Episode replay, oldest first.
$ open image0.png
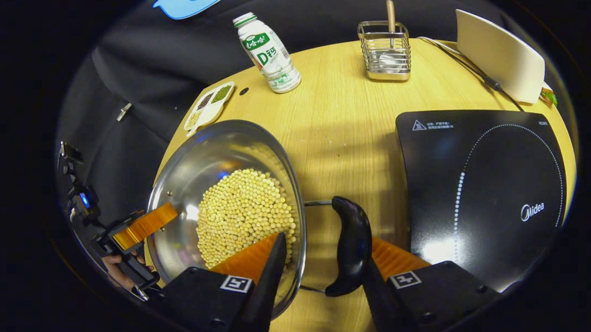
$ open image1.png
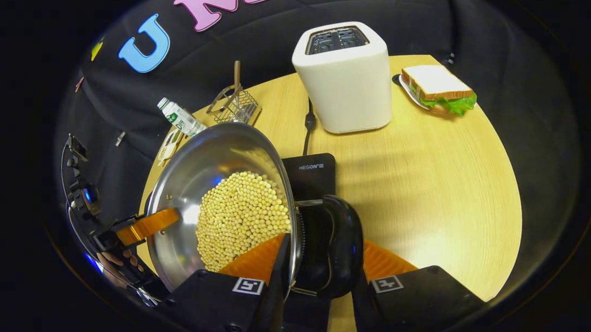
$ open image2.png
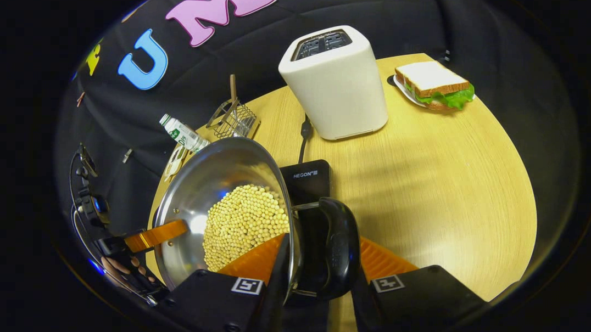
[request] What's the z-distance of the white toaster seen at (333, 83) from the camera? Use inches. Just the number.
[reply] 7.6
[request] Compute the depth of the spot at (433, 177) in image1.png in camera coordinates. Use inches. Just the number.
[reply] 7.7
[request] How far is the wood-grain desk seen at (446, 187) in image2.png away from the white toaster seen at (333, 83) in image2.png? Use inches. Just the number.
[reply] 8.4
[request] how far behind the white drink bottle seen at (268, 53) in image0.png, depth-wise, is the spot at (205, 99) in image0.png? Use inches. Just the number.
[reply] 9.6
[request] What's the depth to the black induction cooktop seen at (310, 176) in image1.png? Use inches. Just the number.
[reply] 9.1
